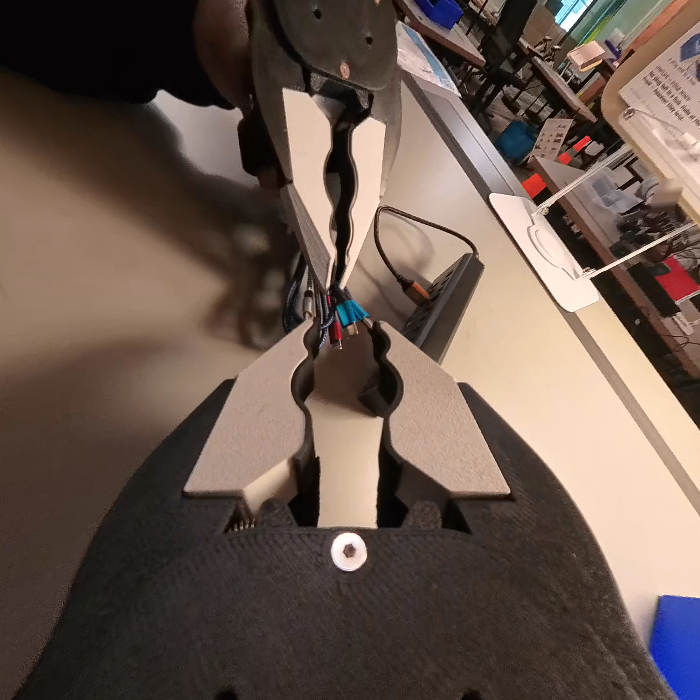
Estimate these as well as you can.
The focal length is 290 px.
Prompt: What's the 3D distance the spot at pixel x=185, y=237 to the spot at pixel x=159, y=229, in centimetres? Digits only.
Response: 1.5

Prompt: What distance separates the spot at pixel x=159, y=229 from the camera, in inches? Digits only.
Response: 7.6

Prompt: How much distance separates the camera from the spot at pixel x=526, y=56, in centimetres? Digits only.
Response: 294.1

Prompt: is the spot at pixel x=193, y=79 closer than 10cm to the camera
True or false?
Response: False.

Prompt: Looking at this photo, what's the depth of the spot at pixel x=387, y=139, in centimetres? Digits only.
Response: 17.9

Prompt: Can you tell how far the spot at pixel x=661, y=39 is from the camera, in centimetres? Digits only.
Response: 38.5

